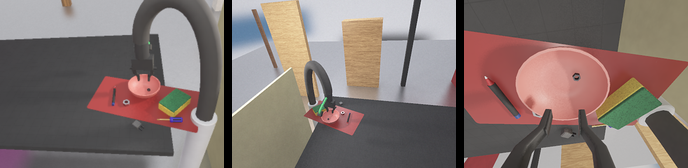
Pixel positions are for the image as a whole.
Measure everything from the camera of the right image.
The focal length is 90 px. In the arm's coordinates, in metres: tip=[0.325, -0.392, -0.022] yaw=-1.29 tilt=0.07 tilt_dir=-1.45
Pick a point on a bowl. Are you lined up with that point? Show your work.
Bowl: pixel (559, 84)
Where the gripper would land: (565, 82)
Error right in the picture: about -0.013 m
Error up in the picture: about -0.005 m
Picture right, in the arm's axes = (cos(yaw), sin(yaw)) = (cos(-1.29), sin(-1.29)) = (0.277, -0.961)
Picture up, in the arm's axes = (-sin(yaw), cos(yaw)) = (0.961, 0.277)
Move = error right * picture right + error up * picture up = -0.013 * (0.277, -0.961) + (-0.005) * (0.961, 0.277) = (-0.008, 0.011) m
New position = tip + move = (0.325, -0.392) + (-0.008, 0.011) = (0.317, -0.381) m
Length of the move = sqrt((-0.008)^2 + 0.011^2) = 0.014 m
Lined up (within 0.02 m)? 0.014 < 0.02, so yes
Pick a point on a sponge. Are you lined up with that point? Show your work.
Sponge: pixel (627, 105)
Where the gripper would land: (565, 82)
Error right in the picture: about 0.116 m
Error up in the picture: about -0.032 m
Picture right, in the arm's axes = (cos(yaw), sin(yaw)) = (cos(-1.29), sin(-1.29)) = (0.277, -0.961)
Picture up, in the arm's axes = (-sin(yaw), cos(yaw)) = (0.961, 0.277)
Move = error right * picture right + error up * picture up = 0.116 * (0.277, -0.961) + (-0.032) * (0.961, 0.277) = (0.001, -0.120) m
New position = tip + move = (0.325, -0.392) + (0.001, -0.120) = (0.326, -0.512) m
Length of the move = sqrt(0.001^2 + (-0.120)^2) = 0.120 m
Lined up (within 0.02 m)? 0.120 >= 0.02, so no
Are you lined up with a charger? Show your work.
Charger: pixel (567, 133)
Where the gripper would land: (565, 82)
Error right in the picture: about -0.001 m
Error up in the picture: about -0.168 m
Picture right, in the arm's axes = (cos(yaw), sin(yaw)) = (cos(-1.29), sin(-1.29)) = (0.277, -0.961)
Picture up, in the arm's axes = (-sin(yaw), cos(yaw)) = (0.961, 0.277)
Move = error right * picture right + error up * picture up = -0.001 * (0.277, -0.961) + (-0.168) * (0.961, 0.277) = (-0.162, -0.046) m
New position = tip + move = (0.325, -0.392) + (-0.162, -0.046) = (0.163, -0.438) m
Length of the move = sqrt((-0.162)^2 + (-0.046)^2) = 0.168 m
Lined up (within 0.02 m)? 0.168 >= 0.02, so no
